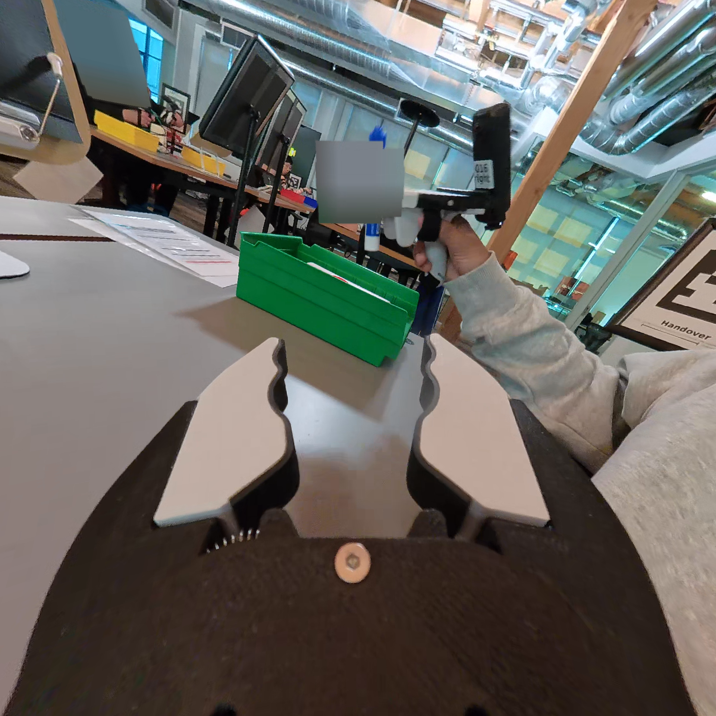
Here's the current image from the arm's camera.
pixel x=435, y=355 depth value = 11.0 cm.
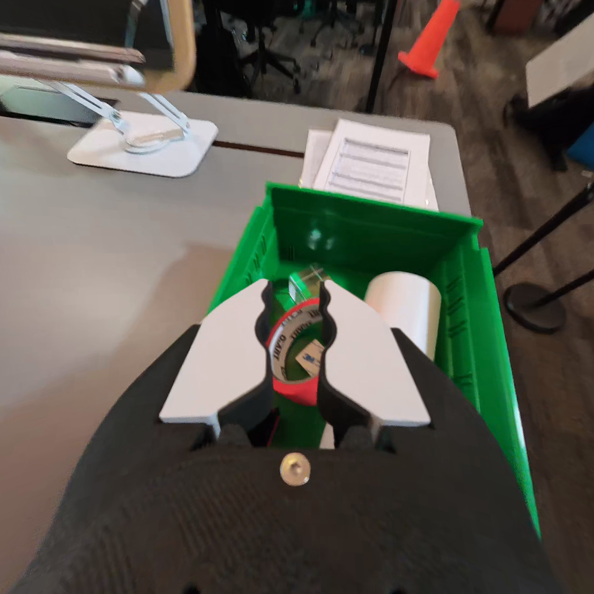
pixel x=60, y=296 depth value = 30.3 cm.
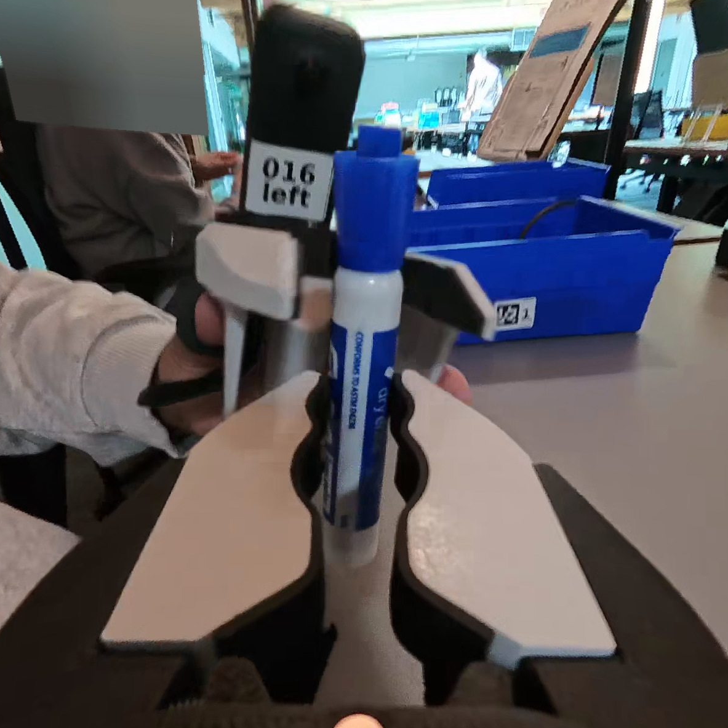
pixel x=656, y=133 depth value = 512.4 cm.
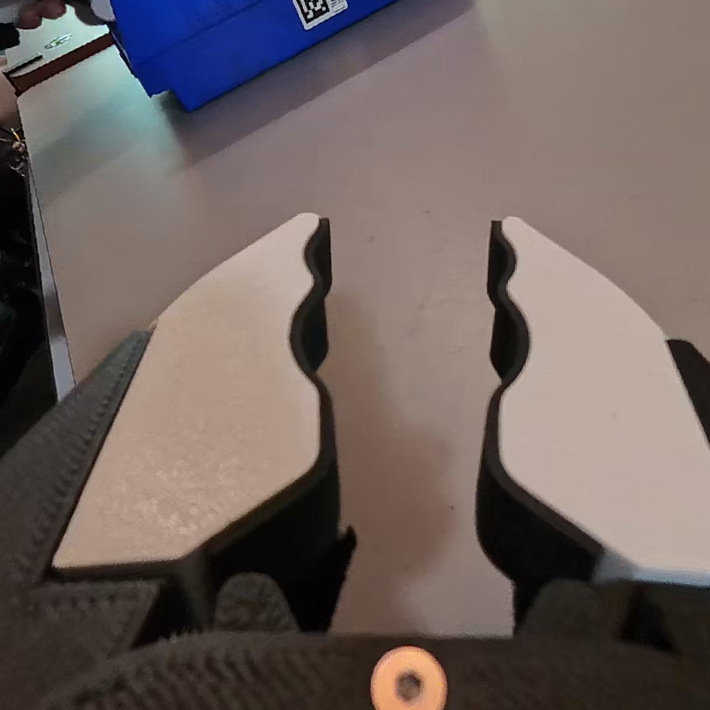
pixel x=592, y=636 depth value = 6.1 cm.
